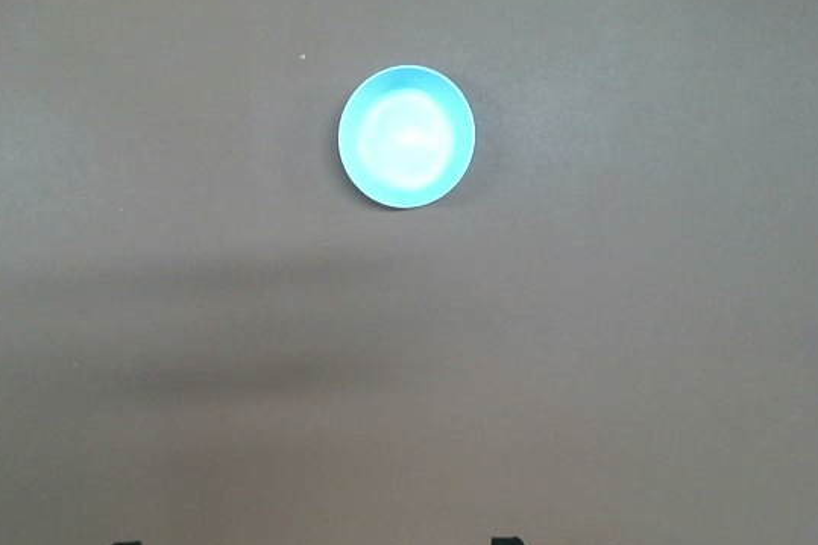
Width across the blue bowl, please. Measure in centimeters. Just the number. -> 12.5
